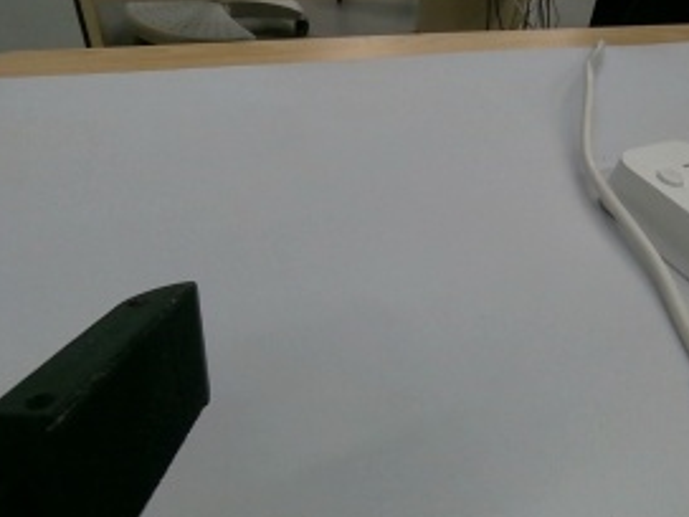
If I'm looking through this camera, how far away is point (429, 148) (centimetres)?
34.6 centimetres
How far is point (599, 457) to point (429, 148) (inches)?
8.4 inches
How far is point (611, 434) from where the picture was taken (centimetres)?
19.9 centimetres
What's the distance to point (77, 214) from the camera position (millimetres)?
280 millimetres
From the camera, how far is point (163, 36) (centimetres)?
165.9 centimetres
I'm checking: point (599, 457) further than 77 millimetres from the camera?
yes
